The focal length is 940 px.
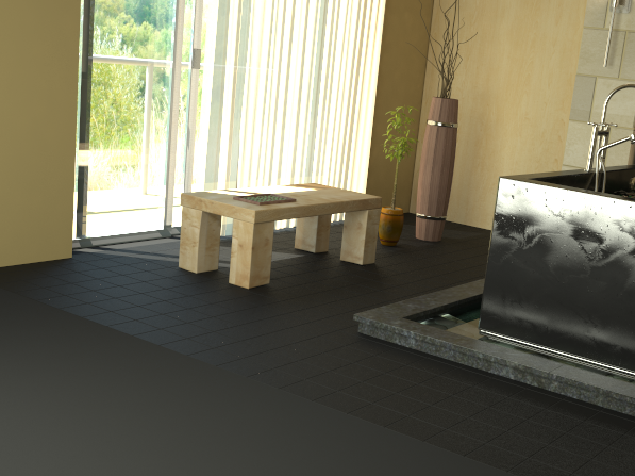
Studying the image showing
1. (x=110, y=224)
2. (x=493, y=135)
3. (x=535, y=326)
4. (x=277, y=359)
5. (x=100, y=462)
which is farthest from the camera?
(x=493, y=135)

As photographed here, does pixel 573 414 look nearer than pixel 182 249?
Yes

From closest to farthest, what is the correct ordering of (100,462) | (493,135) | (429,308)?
(100,462)
(429,308)
(493,135)

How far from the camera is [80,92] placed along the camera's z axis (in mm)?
5132

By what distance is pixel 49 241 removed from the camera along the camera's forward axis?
195 inches

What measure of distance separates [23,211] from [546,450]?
292 cm

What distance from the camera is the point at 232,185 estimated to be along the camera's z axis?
588 centimetres

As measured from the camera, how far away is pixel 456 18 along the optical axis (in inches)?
284

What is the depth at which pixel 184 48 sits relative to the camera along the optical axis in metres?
5.68

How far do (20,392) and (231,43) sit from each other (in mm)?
2995

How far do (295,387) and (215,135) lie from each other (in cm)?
258

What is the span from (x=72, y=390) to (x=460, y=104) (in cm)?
471

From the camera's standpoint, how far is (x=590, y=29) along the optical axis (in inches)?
245

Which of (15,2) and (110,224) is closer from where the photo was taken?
(15,2)

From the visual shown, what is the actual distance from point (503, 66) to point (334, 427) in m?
4.54

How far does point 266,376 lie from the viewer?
3.53m

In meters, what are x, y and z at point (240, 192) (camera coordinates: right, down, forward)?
(-0.41, -0.25, 5.21)

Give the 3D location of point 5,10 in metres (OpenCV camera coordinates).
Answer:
(-1.42, -1.04, 4.52)

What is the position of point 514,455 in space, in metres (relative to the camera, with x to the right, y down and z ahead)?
(0.64, 0.70, 2.99)

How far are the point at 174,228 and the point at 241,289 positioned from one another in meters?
1.28

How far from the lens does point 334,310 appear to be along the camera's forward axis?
4521 mm

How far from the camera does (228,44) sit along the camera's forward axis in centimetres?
563

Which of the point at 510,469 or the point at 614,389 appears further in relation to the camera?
the point at 614,389
